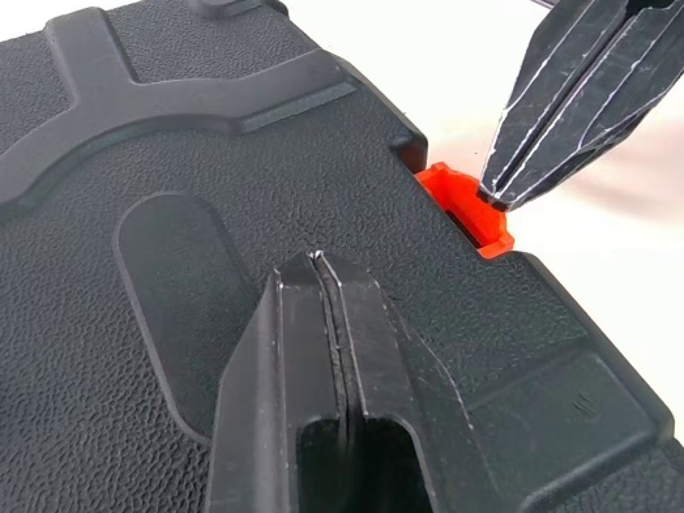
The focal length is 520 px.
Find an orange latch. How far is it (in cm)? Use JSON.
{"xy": [466, 202], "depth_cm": 11.6}
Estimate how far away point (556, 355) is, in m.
0.101
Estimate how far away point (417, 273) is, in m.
0.111
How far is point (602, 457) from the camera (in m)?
0.093
